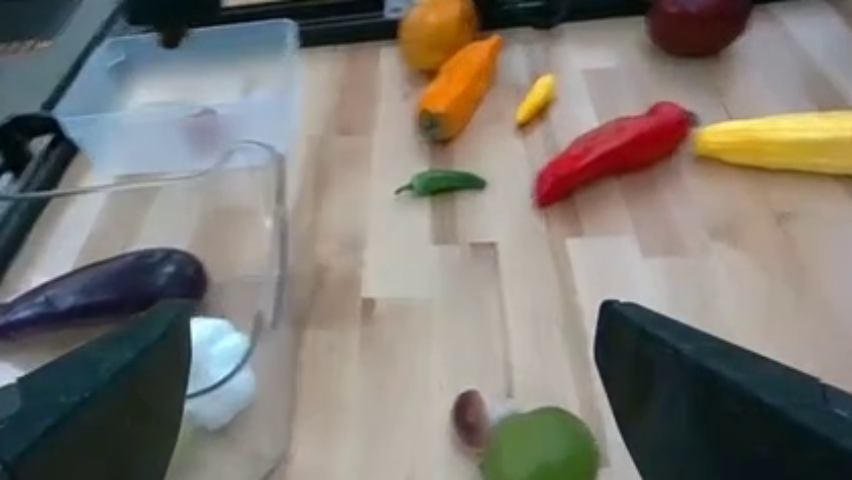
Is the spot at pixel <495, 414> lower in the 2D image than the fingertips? Yes.
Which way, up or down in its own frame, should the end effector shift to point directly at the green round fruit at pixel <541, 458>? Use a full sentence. For pointing at the green round fruit at pixel <541, 458>, the required vertical shift in the gripper's own frame is down.
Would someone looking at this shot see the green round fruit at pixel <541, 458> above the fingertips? No.
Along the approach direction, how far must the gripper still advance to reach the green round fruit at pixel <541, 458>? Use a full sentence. Counting only the direction the gripper points, the green round fruit at pixel <541, 458> is ahead of the jaw tips by 13.8 centimetres.
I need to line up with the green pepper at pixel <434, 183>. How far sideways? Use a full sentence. The TCP must translate sideways to align with the green pepper at pixel <434, 183>, by 5.8 centimetres to the right.
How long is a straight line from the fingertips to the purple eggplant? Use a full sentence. The distance separating the purple eggplant from the fingertips is 33.5 centimetres.
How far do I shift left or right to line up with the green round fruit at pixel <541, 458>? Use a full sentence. Taken left-right from the claw, the green round fruit at pixel <541, 458> is located 7.9 centimetres to the right.
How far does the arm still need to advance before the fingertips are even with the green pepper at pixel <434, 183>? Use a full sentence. Looking down the gripper's axis, the fingertips are behind the green pepper at pixel <434, 183> by 35.6 centimetres.
